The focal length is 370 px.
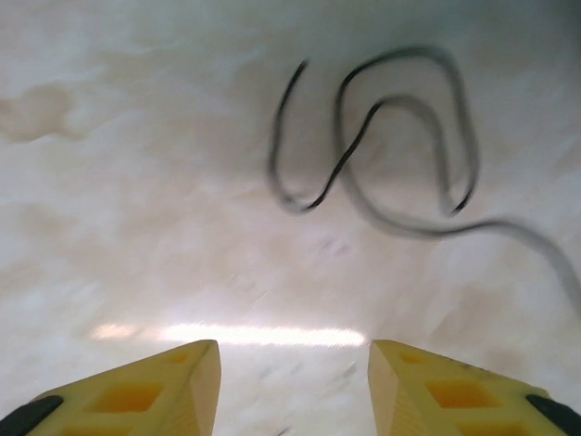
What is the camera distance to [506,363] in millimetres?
201

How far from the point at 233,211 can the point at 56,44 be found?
0.114 metres

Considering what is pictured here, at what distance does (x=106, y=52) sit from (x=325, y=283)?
0.514 ft

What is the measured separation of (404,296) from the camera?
0.194 metres

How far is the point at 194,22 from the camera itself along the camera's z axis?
17.2 centimetres

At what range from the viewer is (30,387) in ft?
0.647

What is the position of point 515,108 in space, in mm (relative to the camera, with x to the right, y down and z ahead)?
(113, -55, 181)

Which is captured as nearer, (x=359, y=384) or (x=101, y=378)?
(x=101, y=378)

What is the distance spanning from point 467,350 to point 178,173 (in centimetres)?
18.2

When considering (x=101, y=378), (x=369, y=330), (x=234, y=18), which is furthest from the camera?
(x=369, y=330)

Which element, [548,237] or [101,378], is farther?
[548,237]

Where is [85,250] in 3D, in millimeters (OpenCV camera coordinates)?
(-105, 17, 187)

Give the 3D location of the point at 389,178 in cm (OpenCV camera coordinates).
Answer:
(5.0, -2.0, 18.5)

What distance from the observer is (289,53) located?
0.574 feet

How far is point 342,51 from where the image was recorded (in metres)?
0.175

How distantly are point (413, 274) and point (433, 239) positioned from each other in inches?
0.82

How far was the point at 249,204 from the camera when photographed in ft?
0.608

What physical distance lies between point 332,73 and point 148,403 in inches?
6.19

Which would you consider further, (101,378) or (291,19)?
(291,19)

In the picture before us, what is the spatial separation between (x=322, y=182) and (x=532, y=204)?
0.363 feet

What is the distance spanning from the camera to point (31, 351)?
0.638 ft

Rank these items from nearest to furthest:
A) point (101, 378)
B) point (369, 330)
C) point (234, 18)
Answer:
point (101, 378) < point (234, 18) < point (369, 330)

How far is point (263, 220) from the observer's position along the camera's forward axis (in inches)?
7.34
